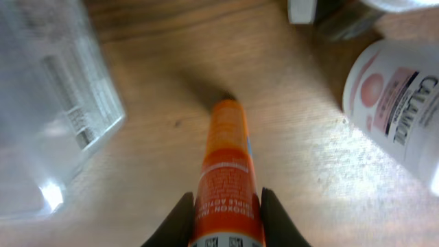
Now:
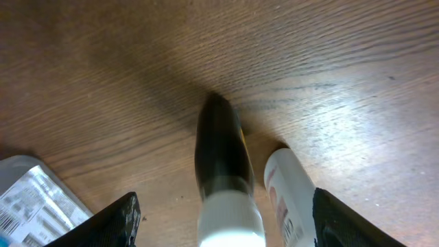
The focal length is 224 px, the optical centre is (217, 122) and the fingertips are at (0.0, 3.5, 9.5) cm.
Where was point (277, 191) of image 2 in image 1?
[385, 72]
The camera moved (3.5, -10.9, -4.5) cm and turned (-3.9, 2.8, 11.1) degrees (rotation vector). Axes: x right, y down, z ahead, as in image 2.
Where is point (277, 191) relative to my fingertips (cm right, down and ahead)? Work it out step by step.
Match in image 1: (385, 72)
Lens distortion: small
Corrected for the turn = (385, 72) rotated by (3.9, -2.8, -11.1) degrees = (358, 28)
Parallax in y = 28 − 191 = -163 px
Pixels from centre = 28 − 122 = -94 px
Depth = (focal length × move down − pixels from centre × move ahead) ÷ parallax = (224 × (-10.9) − (-94) × (-4.5)) ÷ (-163) = (-2441.6 − 423) ÷ (-163) = -2864.6 ÷ (-163) = 17.6 cm
Right of the camera = (x − centre x) × depth ÷ focal length = (277 − 217) × 17.6 ÷ 224 = 4.7 cm
Down from the camera = (y − centre y) × depth ÷ focal length = (191 − 122) × 17.6 ÷ 224 = 5.4 cm
Offset = (right, down, depth) − fingertips = (4.7, 5.4, 17.6) − (0.0, 3.5, 9.5) = (4.7, 1.9, 8.1) cm
Would the fingertips close on that exact spot? no
